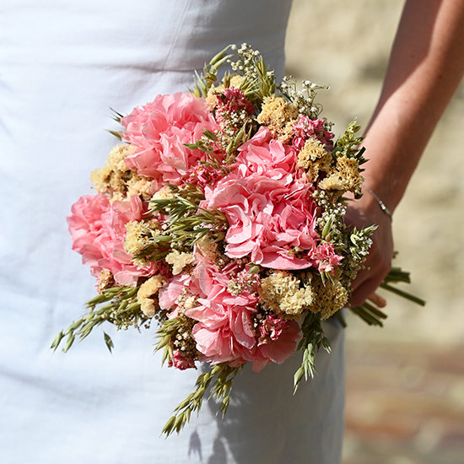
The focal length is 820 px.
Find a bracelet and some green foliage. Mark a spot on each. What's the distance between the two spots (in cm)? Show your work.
Bracelet: at (380, 202), depth ≈ 74.0 cm
Green foliage: at (108, 312), depth ≈ 67.7 cm
Offset across the image ≈ 25.4 cm
Depth offset = 74.0 - 67.7 = 6.3 cm
Straight-line distance = √(offset across the image² + depth offset²) = √(25.4² + 6.3²) = 26.2 cm
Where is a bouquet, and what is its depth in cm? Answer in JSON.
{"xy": [224, 226], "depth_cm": 60.5}
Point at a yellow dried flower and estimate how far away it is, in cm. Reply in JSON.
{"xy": [121, 176], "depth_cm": 67.8}
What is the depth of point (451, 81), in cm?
77.9
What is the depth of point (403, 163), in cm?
76.9
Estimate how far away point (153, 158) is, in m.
0.646
